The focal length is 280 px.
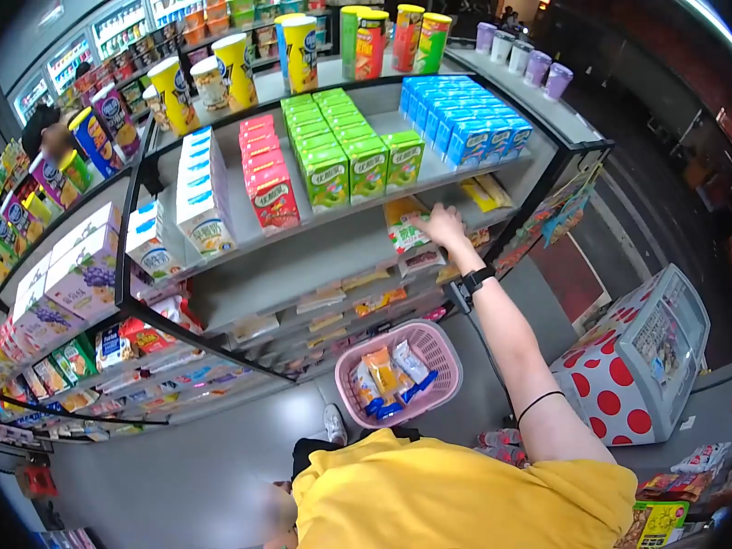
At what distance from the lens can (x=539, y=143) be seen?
589 mm

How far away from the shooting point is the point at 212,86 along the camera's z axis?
50.4 centimetres

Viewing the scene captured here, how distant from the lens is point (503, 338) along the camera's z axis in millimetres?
433

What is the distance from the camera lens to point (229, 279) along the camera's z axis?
23.61 inches

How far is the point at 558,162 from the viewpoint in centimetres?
54.7

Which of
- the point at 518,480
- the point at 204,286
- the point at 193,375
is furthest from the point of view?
the point at 193,375

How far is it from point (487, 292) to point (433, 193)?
0.345m

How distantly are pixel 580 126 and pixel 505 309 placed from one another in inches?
27.50

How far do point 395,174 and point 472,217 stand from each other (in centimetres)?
34.0

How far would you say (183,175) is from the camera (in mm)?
386

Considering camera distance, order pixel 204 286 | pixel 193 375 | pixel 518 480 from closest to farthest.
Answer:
pixel 518 480
pixel 204 286
pixel 193 375

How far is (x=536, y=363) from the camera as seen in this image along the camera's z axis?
0.376 meters

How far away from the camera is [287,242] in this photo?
0.646 metres

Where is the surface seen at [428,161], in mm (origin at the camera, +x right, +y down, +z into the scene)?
(137, -249, 575)

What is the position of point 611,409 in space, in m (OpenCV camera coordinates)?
(1.394, 0.784, 0.994)

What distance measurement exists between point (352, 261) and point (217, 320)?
0.357 meters

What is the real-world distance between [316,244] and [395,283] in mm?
294

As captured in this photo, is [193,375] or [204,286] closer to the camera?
[204,286]

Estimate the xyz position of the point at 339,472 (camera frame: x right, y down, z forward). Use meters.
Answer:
(-0.049, 0.358, 0.417)

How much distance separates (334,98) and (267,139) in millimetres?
178

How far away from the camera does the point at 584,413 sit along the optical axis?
1.210 meters

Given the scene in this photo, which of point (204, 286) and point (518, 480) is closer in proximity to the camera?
point (518, 480)
